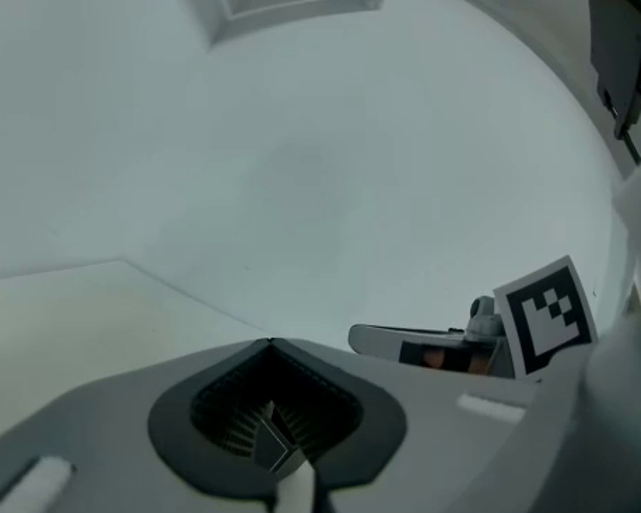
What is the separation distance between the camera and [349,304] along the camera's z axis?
2.020ft

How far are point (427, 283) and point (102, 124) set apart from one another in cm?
98.2

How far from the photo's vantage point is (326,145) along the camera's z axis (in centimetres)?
56.4

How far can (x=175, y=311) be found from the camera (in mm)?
442

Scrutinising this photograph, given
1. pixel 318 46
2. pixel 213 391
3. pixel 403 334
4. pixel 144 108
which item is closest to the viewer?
pixel 213 391

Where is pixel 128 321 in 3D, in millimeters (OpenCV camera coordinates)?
(-381, 144, 312)

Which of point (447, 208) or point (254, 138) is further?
point (447, 208)

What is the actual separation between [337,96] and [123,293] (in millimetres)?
821

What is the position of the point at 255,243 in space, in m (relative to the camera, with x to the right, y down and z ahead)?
(-0.179, -0.036, 0.563)

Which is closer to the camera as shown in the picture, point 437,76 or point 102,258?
point 102,258

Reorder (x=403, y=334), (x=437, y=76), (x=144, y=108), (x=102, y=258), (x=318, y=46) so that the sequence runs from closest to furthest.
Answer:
(x=403, y=334) < (x=144, y=108) < (x=102, y=258) < (x=318, y=46) < (x=437, y=76)

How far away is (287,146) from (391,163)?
308mm

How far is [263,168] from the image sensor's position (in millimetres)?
546

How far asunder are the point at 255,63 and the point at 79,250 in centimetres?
78.0

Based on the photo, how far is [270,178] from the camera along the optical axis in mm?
551

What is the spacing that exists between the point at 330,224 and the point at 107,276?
636 mm

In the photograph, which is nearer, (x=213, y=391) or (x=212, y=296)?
(x=213, y=391)

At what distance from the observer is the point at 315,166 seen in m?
0.56

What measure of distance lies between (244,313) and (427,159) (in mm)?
727

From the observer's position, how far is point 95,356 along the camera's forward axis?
0.20 meters

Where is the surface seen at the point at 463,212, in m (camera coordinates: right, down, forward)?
(0.470, -0.134, 0.639)

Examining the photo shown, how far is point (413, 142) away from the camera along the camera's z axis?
597 millimetres

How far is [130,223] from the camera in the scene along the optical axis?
498mm
